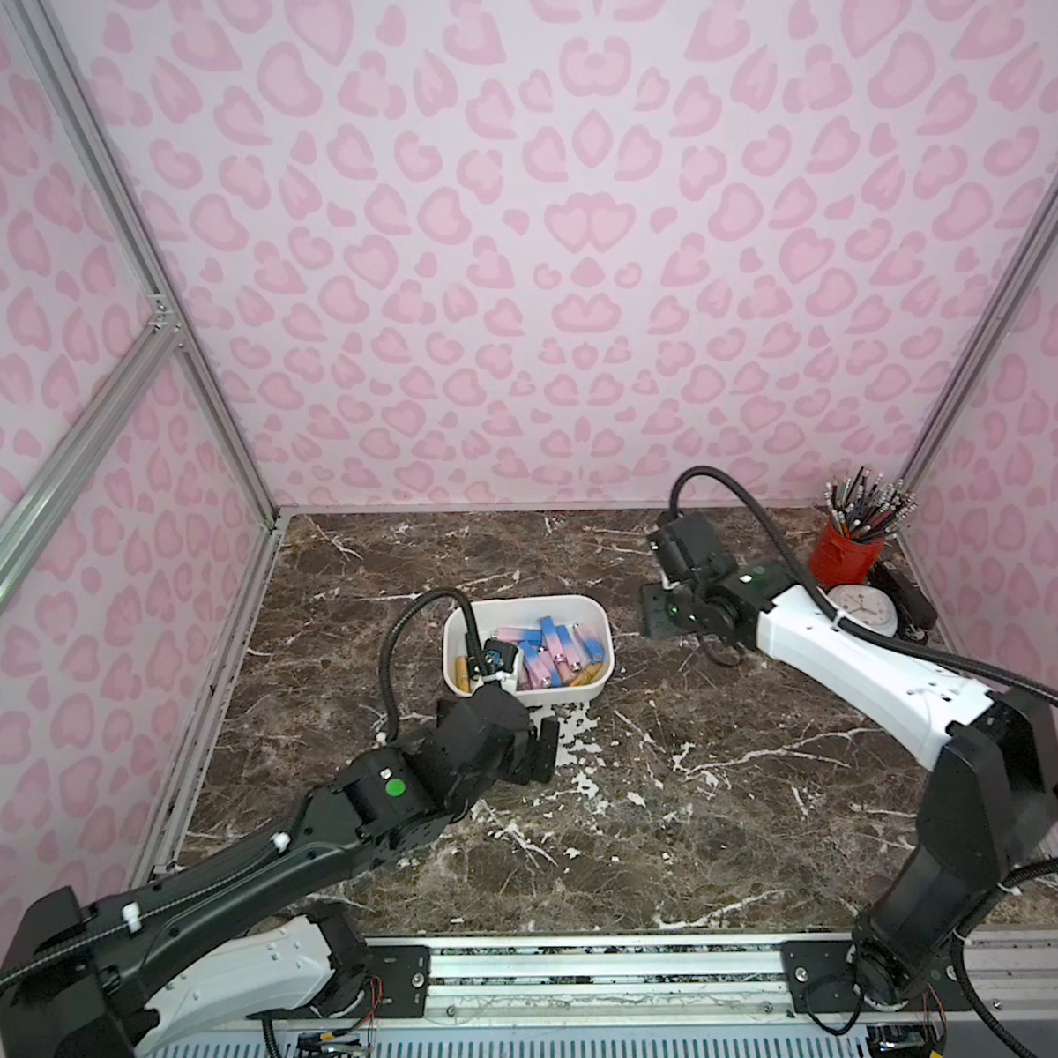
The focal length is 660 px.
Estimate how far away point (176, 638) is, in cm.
100.3
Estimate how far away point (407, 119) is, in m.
0.801
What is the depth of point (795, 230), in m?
0.902
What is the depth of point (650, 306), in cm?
99.3
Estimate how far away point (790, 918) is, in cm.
79.6
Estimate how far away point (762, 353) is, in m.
1.041
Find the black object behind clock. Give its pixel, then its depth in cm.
(913, 609), 103.1 cm
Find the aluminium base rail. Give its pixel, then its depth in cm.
(1009, 979), 76.1 cm
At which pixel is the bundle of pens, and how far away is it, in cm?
(863, 507), 104.7 cm
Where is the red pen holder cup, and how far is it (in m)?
(837, 560), 1.055 m
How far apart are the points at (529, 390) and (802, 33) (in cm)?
56.4
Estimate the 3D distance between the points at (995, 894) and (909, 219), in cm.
82.2
